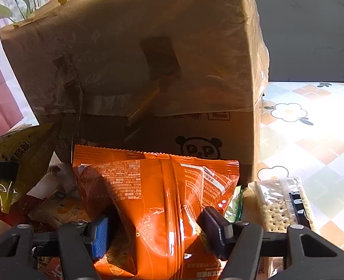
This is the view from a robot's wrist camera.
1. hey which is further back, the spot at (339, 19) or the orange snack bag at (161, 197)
the spot at (339, 19)
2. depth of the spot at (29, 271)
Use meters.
roughly 0.053 meters
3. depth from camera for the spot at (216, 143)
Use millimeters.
roughly 233 millimeters
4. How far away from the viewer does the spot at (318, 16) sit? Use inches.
roughly 45.3 inches
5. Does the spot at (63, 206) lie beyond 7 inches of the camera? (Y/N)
Y
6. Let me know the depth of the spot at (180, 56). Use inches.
roughly 7.5 inches
